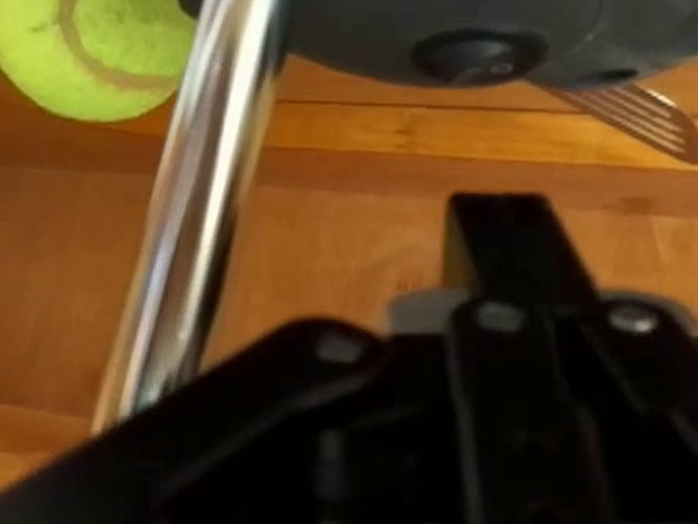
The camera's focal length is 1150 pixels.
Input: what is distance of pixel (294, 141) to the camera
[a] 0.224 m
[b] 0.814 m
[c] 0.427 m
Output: [c]
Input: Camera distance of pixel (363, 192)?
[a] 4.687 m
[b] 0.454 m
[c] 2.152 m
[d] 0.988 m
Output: [b]
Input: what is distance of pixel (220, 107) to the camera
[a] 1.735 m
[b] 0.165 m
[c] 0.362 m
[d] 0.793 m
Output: [b]
